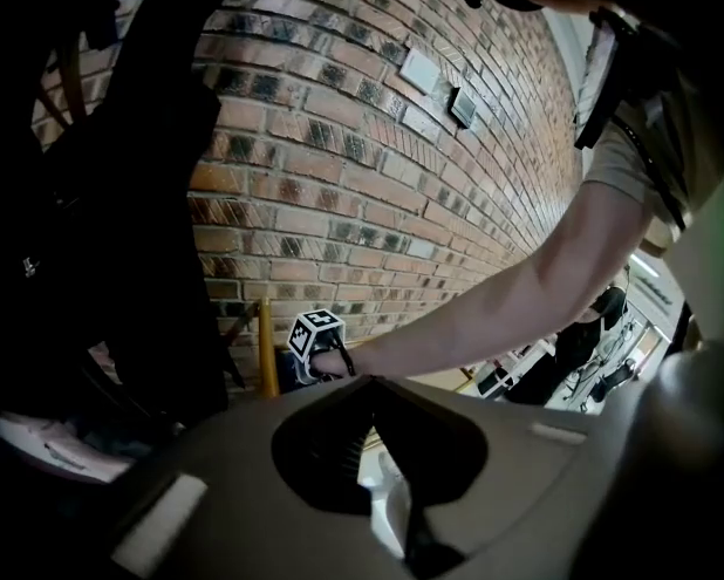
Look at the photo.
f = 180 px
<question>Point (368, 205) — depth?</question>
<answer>390 millimetres</answer>
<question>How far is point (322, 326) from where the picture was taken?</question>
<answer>296 millimetres</answer>
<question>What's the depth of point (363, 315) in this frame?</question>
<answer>615 millimetres</answer>
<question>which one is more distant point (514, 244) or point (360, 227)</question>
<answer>point (514, 244)</answer>
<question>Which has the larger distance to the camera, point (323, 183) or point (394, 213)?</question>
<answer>point (394, 213)</answer>
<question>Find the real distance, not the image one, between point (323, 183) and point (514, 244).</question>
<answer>1111 millimetres</answer>
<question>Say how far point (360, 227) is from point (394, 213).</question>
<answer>98 millimetres</answer>
